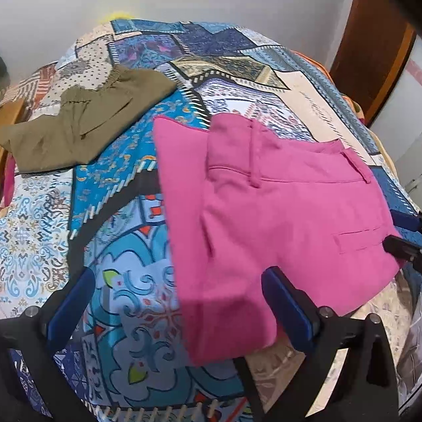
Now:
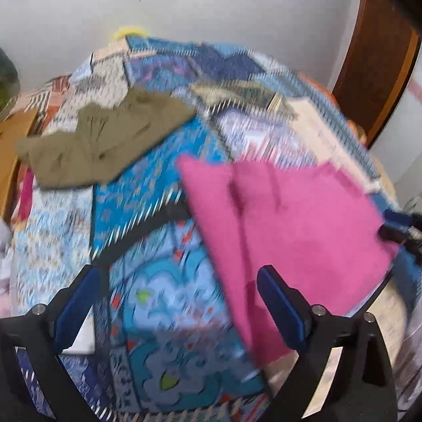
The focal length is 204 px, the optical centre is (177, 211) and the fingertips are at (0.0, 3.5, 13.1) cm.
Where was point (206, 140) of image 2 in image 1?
[185, 111]
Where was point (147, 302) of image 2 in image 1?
[114, 282]
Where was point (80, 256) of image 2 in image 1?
[58, 239]
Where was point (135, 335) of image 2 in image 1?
[102, 319]
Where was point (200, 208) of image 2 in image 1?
[170, 173]
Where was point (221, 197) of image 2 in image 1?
[192, 162]
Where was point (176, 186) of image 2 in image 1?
[150, 156]
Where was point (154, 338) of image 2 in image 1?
[121, 323]
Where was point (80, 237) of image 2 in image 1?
[59, 220]
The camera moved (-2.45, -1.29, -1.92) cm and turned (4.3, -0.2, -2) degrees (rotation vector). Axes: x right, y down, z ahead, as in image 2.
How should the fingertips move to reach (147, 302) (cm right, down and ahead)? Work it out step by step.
Match in image 1: (114, 282)
Lens distortion: too large to triangulate
Depth ≈ 15.6 cm
Right of the camera ≈ -2.5 cm
Down from the camera ≈ 7.6 cm
From the fingertips = (right, down, depth) - fingertips = (-2.5, 7.6, 15.6) - (0.0, 3.5, 13.1) = (-2.5, 4.1, 2.5) cm
Between the fingers? no
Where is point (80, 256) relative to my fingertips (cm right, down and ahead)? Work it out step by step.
Match in image 1: (58, 239)
Lens distortion: too large to triangulate
Depth ≈ 24.9 cm
Right of the camera ≈ -13.2 cm
Down from the camera ≈ 6.2 cm
From the fingertips = (right, down, depth) - fingertips = (-13.2, 6.2, 24.9) - (0.0, 3.5, 13.1) = (-13.2, 2.7, 11.8) cm
Between the fingers? no
